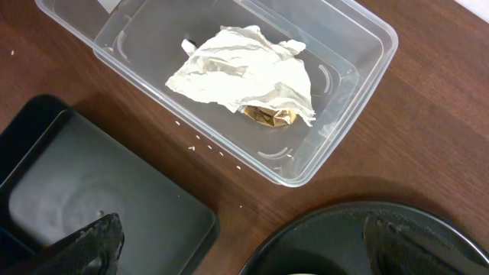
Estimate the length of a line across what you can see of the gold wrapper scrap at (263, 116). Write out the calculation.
Physical span ~ 6.1 cm
Edge pixels: (244, 114), (294, 120)
Span in pixels = sqrt((294 - 244)**2 + (120 - 114)**2) = 50 px
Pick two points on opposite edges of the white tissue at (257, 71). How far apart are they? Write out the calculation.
Physical span ~ 14.7 cm
Edge pixels: (189, 59), (308, 80)
Span in pixels = sqrt((308 - 189)**2 + (80 - 59)**2) = 121 px
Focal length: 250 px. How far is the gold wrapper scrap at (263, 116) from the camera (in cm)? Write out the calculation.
Depth = focal length * physical span / span in pixels = 250 * 6.1 / 50 = 30.5 cm
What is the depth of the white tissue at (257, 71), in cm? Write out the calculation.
Depth = focal length * physical span / span in pixels = 250 * 14.7 / 121 = 30.4 cm
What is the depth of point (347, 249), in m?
0.310
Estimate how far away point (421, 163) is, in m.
0.330
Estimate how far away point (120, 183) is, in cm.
31.8
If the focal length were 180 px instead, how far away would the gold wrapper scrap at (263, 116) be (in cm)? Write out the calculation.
Depth = focal length * physical span / span in pixels = 180 * 6.1 / 50 = 22.0 cm
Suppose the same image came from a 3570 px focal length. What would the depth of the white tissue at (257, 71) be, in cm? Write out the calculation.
Depth = focal length * physical span / span in pixels = 3570 * 14.7 / 121 = 433.7 cm
